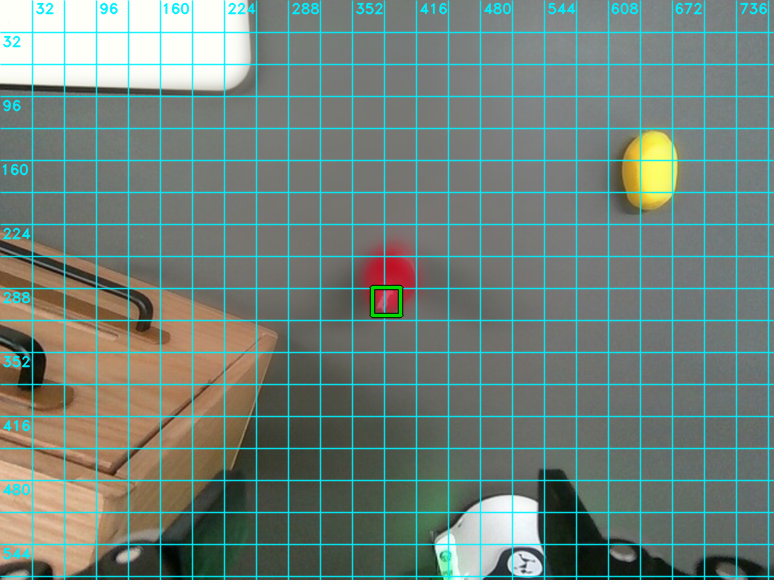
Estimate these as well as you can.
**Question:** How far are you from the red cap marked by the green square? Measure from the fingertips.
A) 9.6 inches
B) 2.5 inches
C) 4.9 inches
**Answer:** A) 9.6 inches

